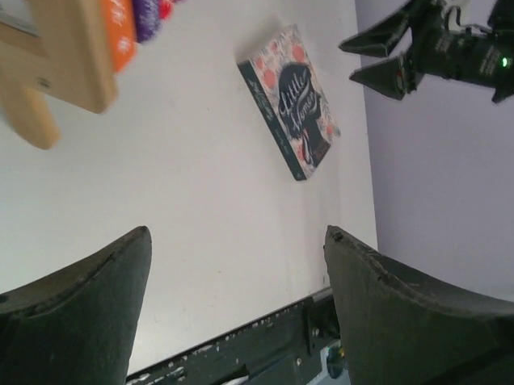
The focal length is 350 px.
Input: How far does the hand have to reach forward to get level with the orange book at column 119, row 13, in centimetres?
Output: Something like 9.3 cm.
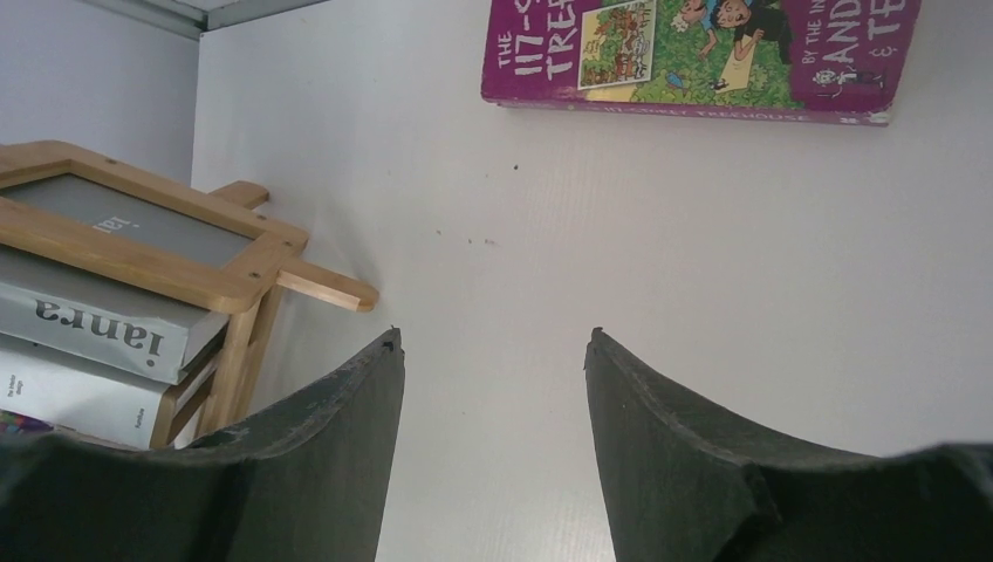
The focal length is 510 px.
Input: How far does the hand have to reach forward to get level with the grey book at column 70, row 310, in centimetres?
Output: Something like 7.8 cm.
